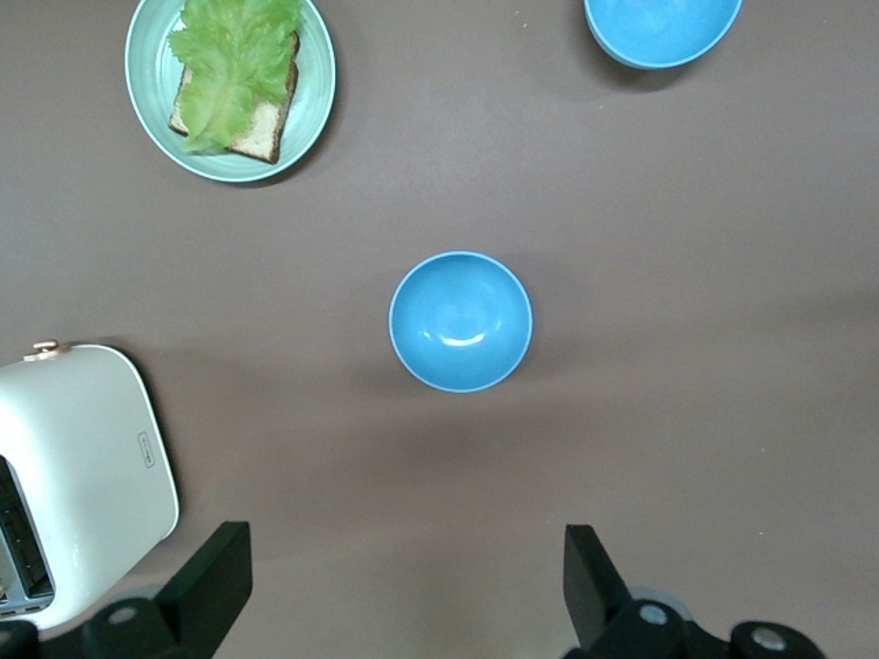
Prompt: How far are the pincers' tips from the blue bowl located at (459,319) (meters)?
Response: approximately 0.384 meters

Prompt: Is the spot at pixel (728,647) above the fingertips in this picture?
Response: no

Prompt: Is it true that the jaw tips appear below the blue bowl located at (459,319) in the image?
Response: yes

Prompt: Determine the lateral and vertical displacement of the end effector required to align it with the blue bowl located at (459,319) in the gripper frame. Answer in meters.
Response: right: 0.025 meters and up: 0.046 meters

